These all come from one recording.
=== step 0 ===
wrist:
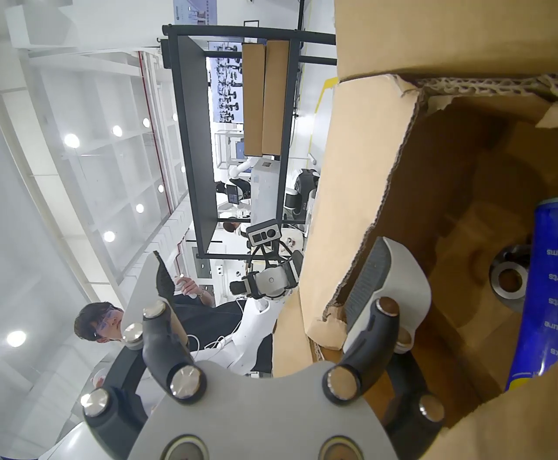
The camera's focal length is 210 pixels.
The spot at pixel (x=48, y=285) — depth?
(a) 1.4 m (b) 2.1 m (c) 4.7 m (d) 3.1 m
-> d
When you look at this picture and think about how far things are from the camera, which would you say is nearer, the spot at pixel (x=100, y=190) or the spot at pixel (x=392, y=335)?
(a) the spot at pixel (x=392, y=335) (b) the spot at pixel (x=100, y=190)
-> a
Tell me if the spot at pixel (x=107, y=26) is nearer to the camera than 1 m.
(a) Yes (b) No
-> b
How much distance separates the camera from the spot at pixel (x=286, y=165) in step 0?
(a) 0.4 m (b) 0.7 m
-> b
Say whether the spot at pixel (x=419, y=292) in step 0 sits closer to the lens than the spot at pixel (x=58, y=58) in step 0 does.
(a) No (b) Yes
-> b
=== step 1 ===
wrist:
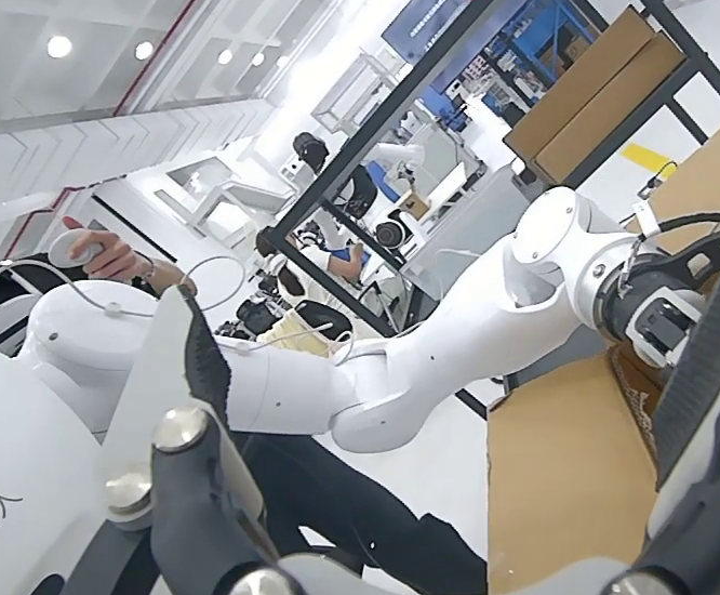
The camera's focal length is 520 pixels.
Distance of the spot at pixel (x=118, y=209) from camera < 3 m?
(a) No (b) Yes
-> a
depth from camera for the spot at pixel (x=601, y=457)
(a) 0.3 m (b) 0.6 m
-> a
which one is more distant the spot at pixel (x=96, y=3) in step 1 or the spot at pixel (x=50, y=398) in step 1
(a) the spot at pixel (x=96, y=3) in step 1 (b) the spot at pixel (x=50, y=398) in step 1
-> a
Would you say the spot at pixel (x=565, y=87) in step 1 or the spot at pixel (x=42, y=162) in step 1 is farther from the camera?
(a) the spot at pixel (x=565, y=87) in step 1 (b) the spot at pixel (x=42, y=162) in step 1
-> b
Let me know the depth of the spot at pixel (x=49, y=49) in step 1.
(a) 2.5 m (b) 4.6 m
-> b
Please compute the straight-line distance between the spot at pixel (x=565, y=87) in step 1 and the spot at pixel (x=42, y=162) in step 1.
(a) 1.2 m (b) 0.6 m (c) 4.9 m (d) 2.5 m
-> c
